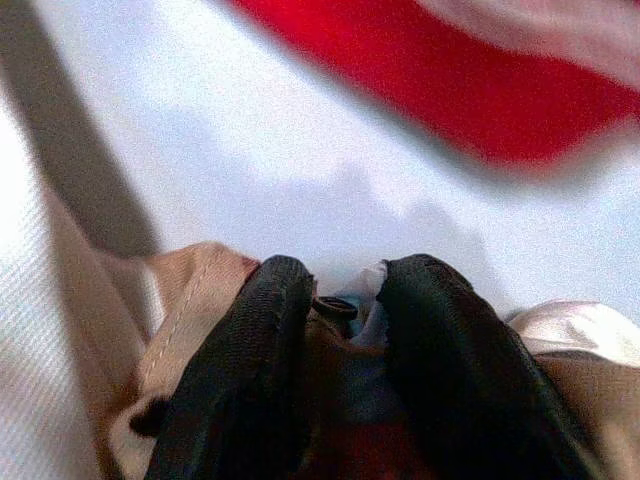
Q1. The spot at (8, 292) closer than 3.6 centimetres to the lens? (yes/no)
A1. no

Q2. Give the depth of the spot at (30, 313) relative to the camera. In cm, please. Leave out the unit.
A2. 7.2

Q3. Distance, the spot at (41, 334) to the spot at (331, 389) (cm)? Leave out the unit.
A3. 5.9

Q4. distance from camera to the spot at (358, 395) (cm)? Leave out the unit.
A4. 9.0

